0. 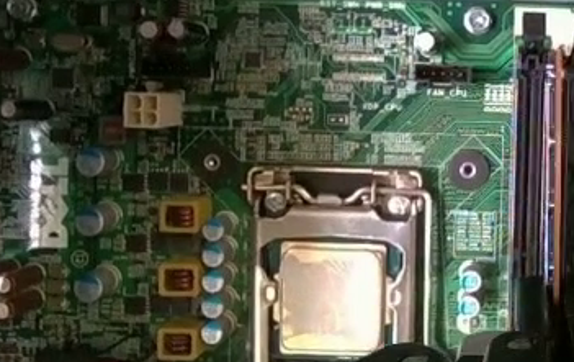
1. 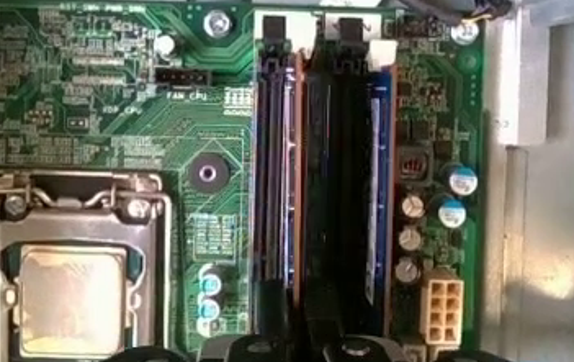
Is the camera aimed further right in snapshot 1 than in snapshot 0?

yes

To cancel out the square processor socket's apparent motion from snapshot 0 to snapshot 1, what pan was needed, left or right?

left

